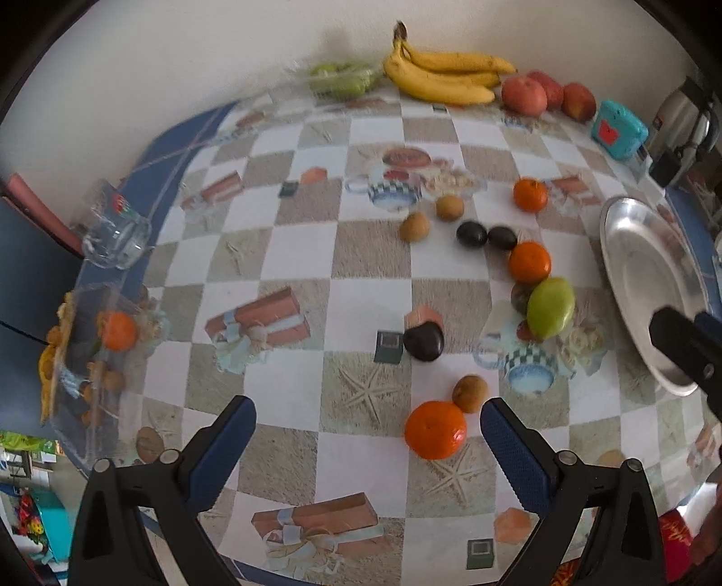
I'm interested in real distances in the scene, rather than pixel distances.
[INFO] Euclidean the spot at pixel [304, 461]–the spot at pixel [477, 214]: 26.3 cm
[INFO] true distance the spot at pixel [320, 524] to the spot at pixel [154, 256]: 34.8 cm
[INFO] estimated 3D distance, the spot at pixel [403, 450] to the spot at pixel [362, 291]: 12.6 cm
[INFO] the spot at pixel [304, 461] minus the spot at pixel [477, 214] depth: -5.5 cm
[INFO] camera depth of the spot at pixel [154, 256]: 27.1 cm
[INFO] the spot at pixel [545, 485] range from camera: 5.5 cm
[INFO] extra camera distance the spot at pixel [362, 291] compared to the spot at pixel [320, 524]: 6.4 cm
